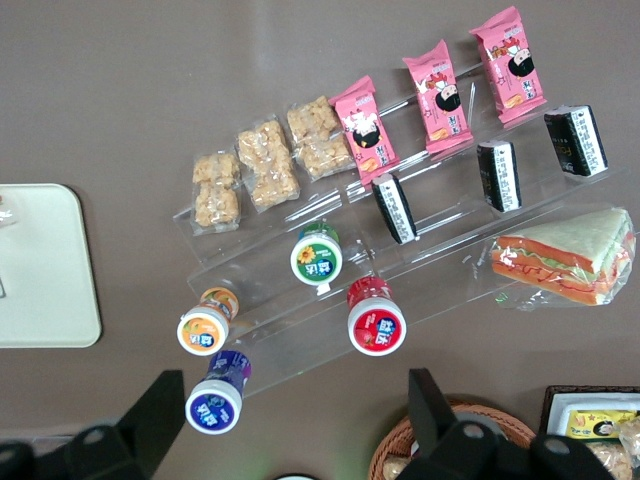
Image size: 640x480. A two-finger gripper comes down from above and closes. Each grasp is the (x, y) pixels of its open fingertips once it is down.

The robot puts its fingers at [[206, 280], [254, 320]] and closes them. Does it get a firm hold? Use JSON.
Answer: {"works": false, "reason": "slips"}

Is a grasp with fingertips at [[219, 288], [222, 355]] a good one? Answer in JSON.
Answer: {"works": true}

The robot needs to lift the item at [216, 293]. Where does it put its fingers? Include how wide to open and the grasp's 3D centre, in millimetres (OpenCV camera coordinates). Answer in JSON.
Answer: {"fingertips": [[180, 304], [235, 339]], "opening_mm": 79, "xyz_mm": [-140, 99, 466]}

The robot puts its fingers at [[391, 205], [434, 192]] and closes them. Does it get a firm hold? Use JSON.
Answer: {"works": false, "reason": "finger_hits_object"}

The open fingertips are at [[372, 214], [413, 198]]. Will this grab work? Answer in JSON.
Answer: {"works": true}

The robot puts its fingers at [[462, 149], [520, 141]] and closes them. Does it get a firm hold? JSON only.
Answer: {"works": true}

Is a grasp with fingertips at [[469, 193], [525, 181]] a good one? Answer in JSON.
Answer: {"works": true}

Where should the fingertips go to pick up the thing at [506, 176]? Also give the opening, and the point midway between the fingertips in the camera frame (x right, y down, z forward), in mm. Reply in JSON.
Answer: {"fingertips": [[471, 193], [522, 178]], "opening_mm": 60, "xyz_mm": [200, -64, 446]}

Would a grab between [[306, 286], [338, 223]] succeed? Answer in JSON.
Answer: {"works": true}

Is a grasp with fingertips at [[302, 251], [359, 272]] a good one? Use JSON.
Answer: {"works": false, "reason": "finger_hits_object"}

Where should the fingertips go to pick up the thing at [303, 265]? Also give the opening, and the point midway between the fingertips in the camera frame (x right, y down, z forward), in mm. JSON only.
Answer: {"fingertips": [[284, 249], [349, 258]], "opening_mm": 75, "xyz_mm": [-8, 15, 444]}

